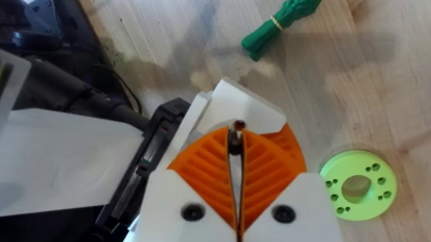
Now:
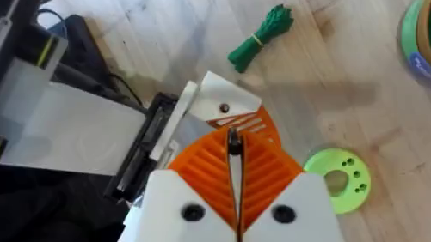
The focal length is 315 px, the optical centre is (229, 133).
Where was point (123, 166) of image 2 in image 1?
[117, 192]
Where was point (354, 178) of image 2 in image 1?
[377, 185]
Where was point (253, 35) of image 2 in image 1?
[272, 18]
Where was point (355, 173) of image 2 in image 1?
[380, 180]
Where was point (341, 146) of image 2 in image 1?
[366, 148]
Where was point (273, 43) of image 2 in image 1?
[295, 26]
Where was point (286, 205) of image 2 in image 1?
on the gripper
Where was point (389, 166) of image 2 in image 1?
[418, 171]
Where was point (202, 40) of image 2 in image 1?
[212, 20]
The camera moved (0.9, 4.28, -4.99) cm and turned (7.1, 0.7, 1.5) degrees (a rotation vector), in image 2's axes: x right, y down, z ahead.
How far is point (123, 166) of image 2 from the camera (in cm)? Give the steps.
Same point in image 1: (117, 192)
Lens distortion: small
With the camera's turn undone = (117, 192) rotated by (-7.1, -0.7, -1.5) degrees = (111, 237)
Disparity in y = 237 - 166 = 71 px
Pixels from centre = 237 - 133 = 104 px
Depth = (focal length × move down - pixels from centre × move ahead) / disparity = (315 × 4.28 - 104 × (-4.99)) / 71 = (1348.2 - (-518.96)) / 71 = 1867.16 / 71 = 26.3 cm
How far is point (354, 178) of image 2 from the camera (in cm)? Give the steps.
Same point in image 1: (377, 185)
Lens distortion: small
With the camera's turn undone = (377, 185) rotated by (-7.1, -0.7, -1.5) degrees = (378, 222)
Disparity in y = 222 - 178 = 44 px
Pixels from centre = 222 - 133 = 89 px
Depth = (focal length × move down - pixels from centre × move ahead) / disparity = (315 × 4.28 - 89 × (-4.99)) / 44 = (1348.2 - (-444.11)) / 44 = 1792.31 / 44 = 40.7 cm
